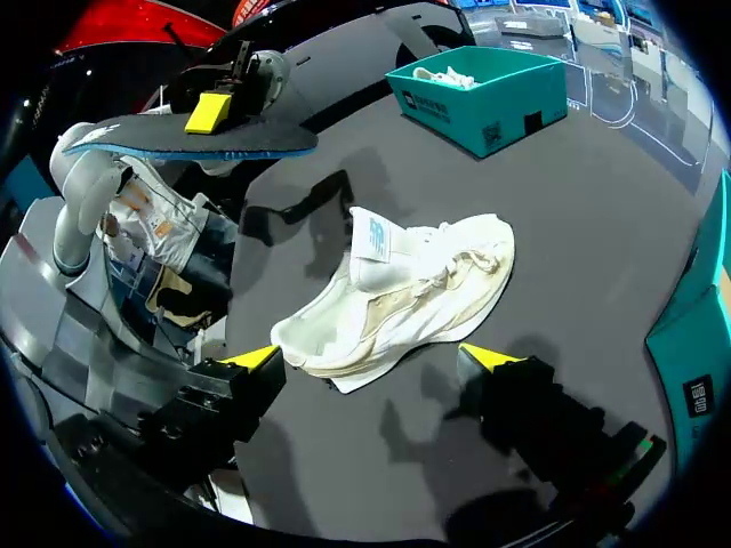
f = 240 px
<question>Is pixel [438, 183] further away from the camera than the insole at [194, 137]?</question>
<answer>yes</answer>
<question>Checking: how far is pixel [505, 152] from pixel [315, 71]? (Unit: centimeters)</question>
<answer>Roughly 234.4cm in a straight line.</answer>
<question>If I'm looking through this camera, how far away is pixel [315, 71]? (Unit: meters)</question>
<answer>That's 1.796m.</answer>
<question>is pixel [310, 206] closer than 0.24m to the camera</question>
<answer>no</answer>
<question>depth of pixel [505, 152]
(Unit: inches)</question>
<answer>14.4in.</answer>
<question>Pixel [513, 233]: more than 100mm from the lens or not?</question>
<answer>yes</answer>
